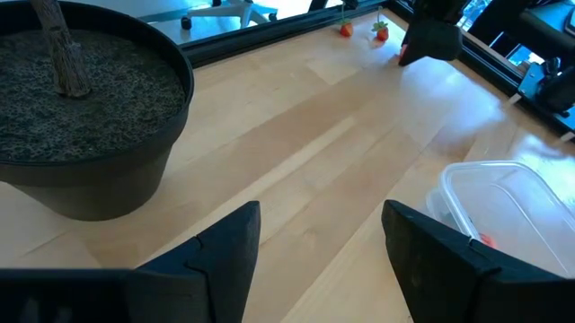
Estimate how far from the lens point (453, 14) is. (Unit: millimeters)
400

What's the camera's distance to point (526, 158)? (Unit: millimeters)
453

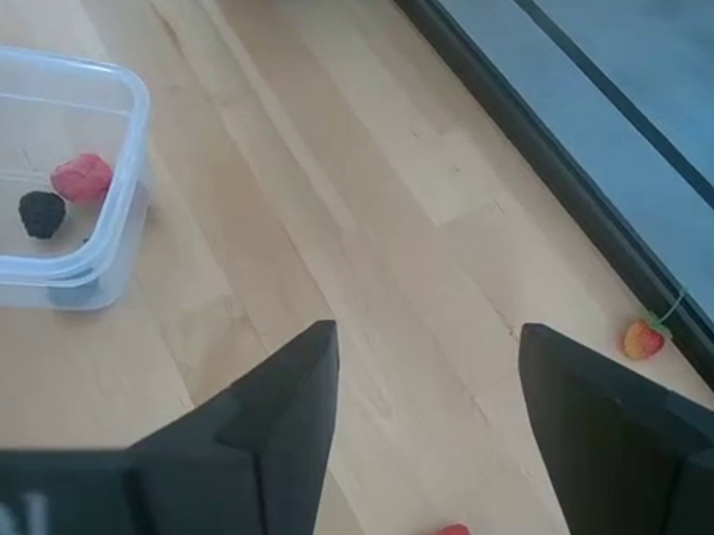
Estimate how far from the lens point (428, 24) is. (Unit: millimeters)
433

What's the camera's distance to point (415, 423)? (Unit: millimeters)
294

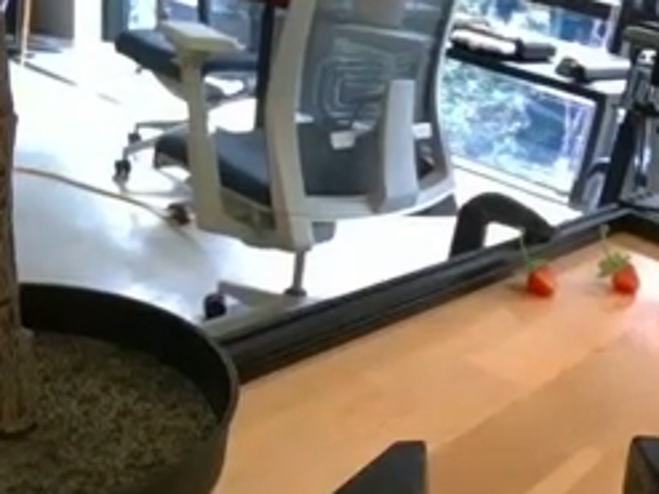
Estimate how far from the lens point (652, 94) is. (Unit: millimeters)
1210

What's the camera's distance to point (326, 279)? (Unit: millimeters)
2319

